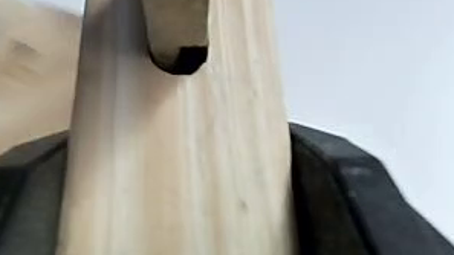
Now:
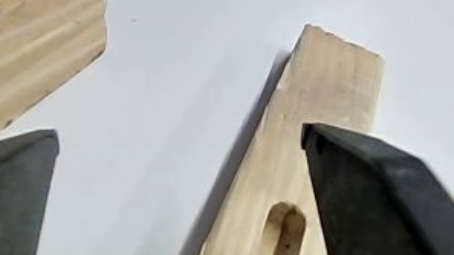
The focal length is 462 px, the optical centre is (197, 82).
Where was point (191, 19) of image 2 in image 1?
[422, 92]
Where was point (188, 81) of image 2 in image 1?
[446, 166]
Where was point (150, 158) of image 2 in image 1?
out of view
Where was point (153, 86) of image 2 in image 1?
[411, 177]
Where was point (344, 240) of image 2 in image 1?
on the gripper
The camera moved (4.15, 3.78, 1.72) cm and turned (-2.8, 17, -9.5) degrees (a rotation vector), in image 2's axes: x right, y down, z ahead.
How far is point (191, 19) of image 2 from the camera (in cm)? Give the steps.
Match in image 1: (422, 92)
Lens distortion: small
Corrected for the turn = (422, 92) rotated by (2.8, -17, 9.5) degrees = (268, 92)
Parallax in x = 268 - 191 = 77 px
Pixels from centre = 268 - 197 = 71 px
Depth = (focal length * move right - pixels from centre * move ahead) / parallax = (462 * 4.15 - 71 * 1.72) / 77 = (1917.3 - 122.12) / 77 = 1795.18 / 77 = 23.3 cm
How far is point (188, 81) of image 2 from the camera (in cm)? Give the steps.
Match in image 1: (446, 166)
Lens distortion: small
Corrected for the turn = (446, 166) rotated by (2.8, -17, 9.5) degrees = (276, 161)
Parallax in x = 276 - 188 = 88 px
Pixels from centre = 276 - 197 = 79 px
Depth = (focal length * move right - pixels from centre * move ahead) / parallax = (462 * 4.15 - 79 * 1.72) / 88 = (1917.3 - 135.88) / 88 = 1781.42 / 88 = 20.2 cm
